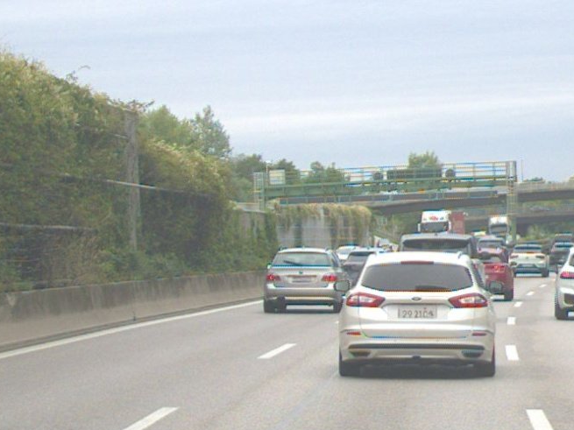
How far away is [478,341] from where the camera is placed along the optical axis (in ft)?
109

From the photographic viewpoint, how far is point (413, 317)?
33.1m

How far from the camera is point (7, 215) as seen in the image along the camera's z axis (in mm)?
47530

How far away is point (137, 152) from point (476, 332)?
29335 millimetres

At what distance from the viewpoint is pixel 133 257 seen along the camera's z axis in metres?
60.6

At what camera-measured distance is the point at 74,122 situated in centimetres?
5328

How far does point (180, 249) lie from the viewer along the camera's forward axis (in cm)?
6854

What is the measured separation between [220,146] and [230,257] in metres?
2.99

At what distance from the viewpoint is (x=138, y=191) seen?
64.0 metres

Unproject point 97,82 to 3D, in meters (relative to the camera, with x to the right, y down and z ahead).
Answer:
(-3.65, -2.54, 58.28)

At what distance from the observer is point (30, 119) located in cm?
4841

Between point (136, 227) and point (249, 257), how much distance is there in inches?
711

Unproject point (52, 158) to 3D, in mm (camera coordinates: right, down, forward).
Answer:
(-3956, -937, 50951)

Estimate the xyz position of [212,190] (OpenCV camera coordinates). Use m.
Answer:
(-1.91, -0.61, 77.19)

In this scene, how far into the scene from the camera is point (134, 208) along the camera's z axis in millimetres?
60891
